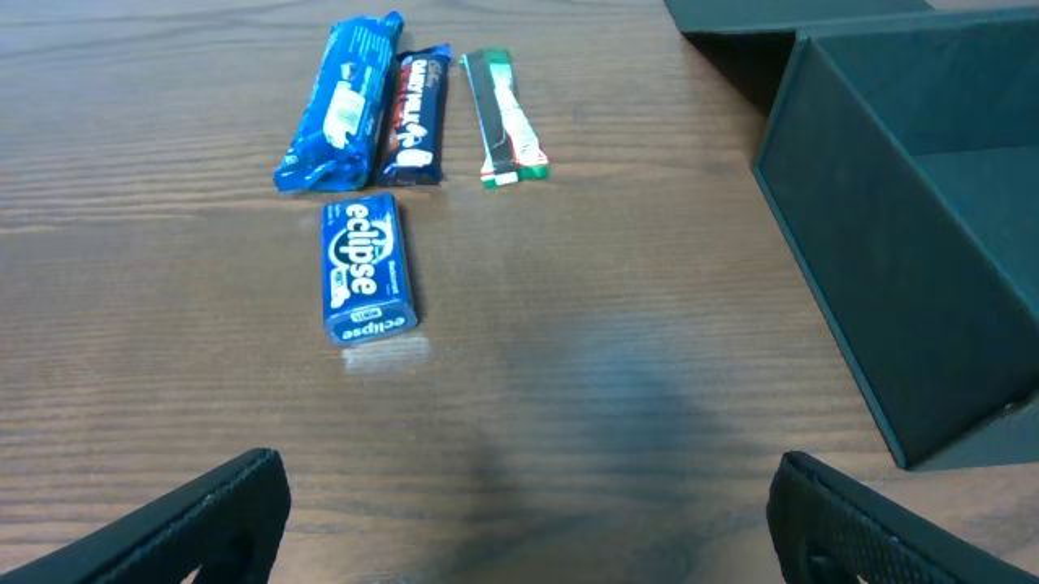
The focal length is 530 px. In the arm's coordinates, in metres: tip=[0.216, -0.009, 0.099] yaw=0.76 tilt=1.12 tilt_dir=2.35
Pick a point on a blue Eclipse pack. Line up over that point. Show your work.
Blue Eclipse pack: at (369, 307)
Where the gripper would land: below the image
Error right in the image ≈ -0.072 m
Error up in the image ≈ 0.107 m
Image right, in the arm's axes = (cos(yaw), sin(yaw)) = (cos(0.76), sin(0.76)) = (0.725, 0.689)
Image up, in the arm's axes = (-sin(yaw), cos(yaw)) = (-0.689, 0.725)
Move = error right * image right + error up * image up = -0.072 * (0.725, 0.689) + 0.107 * (-0.689, 0.725) = (-0.126, 0.028) m
Target = tip + move = (0.216, -0.009) + (-0.126, 0.028) = (0.090, 0.019) m
Length of the move = sqrt((-0.126)^2 + 0.028^2) = 0.129 m
Already lined up (within 0.02 m)? 0.129 >= 0.02, so no
